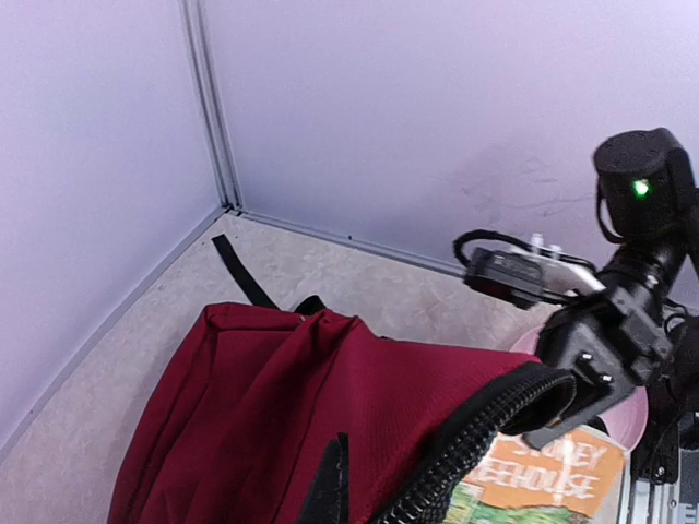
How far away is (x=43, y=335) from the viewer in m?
0.414

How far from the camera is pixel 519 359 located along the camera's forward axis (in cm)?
13.1

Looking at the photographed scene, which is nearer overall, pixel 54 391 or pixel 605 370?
pixel 605 370

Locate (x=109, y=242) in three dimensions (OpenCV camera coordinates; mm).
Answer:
(-362, -30, 503)

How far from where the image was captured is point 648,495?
11.34 inches

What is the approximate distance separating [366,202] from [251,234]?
7.98 inches

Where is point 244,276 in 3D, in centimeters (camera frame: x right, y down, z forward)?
(-16.2, 2.1, 57.2)

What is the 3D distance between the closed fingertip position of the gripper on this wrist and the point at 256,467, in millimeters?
275

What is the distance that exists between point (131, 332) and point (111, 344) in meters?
0.036

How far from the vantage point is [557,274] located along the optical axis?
0.750ft

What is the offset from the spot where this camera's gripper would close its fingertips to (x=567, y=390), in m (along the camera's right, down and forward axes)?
(0.081, -0.002, 0.031)

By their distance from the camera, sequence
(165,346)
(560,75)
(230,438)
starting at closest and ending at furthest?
(230,438)
(560,75)
(165,346)

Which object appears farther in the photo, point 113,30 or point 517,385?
point 113,30

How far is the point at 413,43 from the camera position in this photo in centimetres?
43.4

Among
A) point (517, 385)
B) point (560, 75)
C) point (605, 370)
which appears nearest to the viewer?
point (517, 385)

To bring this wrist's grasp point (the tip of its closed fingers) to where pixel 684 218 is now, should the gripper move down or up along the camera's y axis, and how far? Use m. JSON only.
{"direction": "up", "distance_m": 0.081}

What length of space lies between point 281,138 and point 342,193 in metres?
0.140

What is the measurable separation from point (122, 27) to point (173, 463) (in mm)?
552

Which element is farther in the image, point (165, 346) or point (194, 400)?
point (165, 346)

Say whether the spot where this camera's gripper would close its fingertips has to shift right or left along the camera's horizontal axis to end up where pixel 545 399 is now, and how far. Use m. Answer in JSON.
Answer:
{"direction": "right", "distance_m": 0.075}

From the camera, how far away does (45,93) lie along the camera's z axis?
336mm

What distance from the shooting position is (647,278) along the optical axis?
0.216 metres

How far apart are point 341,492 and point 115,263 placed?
585mm

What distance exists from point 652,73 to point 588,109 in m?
0.102

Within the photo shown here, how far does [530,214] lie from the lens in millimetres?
521

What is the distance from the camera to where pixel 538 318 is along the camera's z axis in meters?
0.489

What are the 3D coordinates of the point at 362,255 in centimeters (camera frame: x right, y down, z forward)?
(1.8, -1.0, 60.0)
